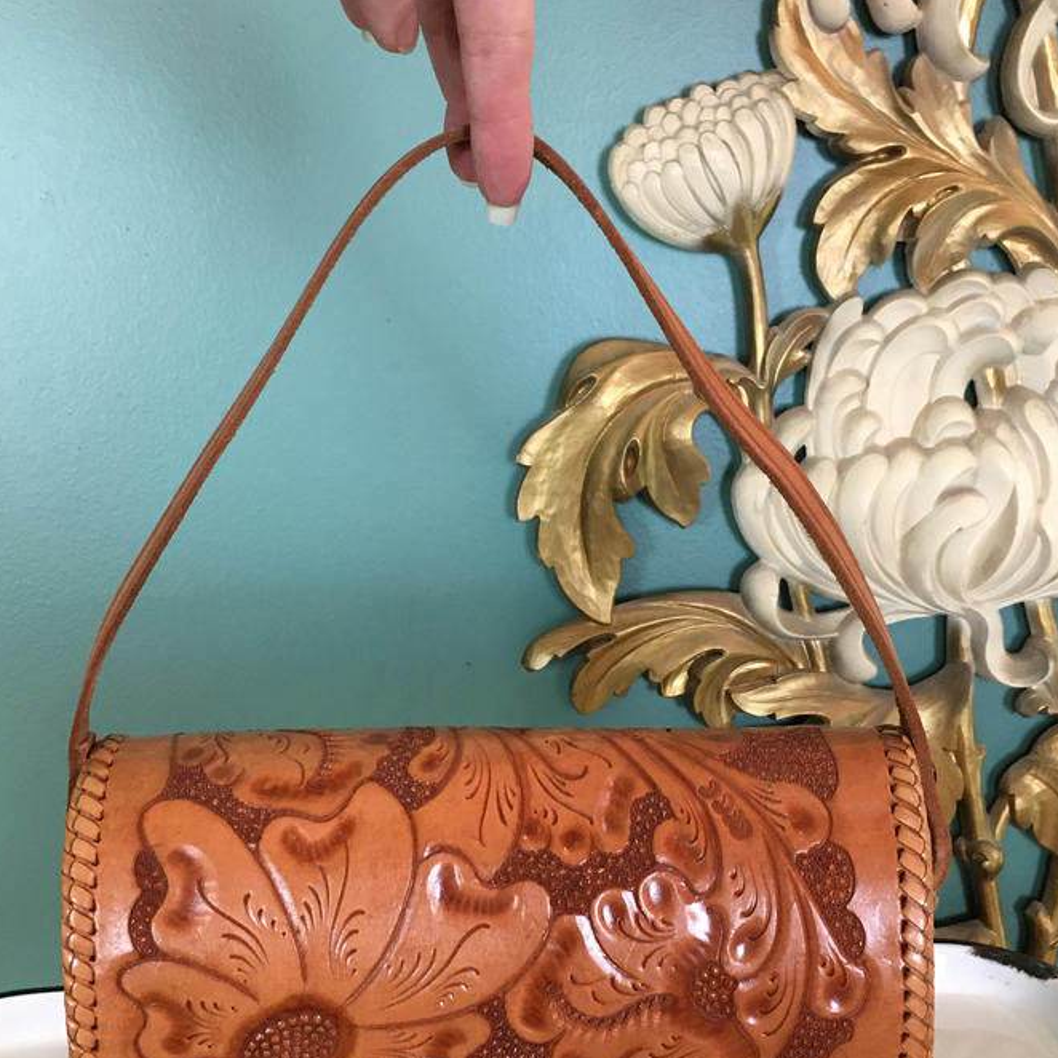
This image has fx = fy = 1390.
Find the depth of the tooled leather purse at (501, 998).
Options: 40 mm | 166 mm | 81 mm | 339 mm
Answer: 339 mm
